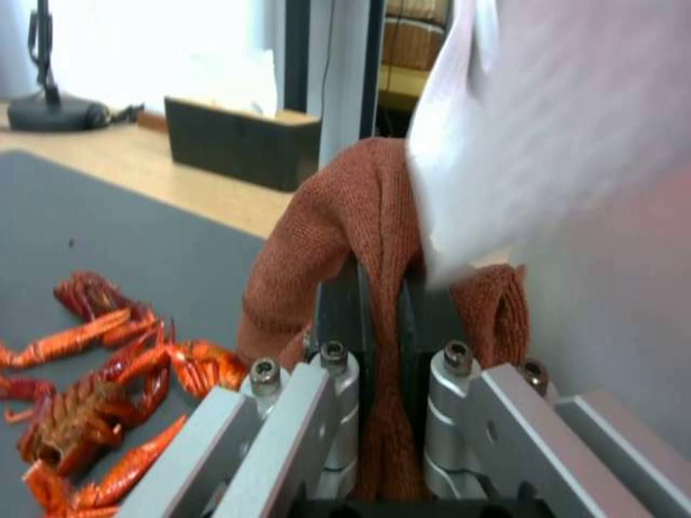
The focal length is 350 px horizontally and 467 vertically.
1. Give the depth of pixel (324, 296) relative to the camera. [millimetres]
110mm.
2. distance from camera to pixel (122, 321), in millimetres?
265mm.
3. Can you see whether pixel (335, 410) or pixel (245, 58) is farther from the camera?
Pixel (245, 58).
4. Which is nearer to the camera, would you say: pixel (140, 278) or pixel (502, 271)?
Pixel (502, 271).
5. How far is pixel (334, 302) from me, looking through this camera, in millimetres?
108mm.
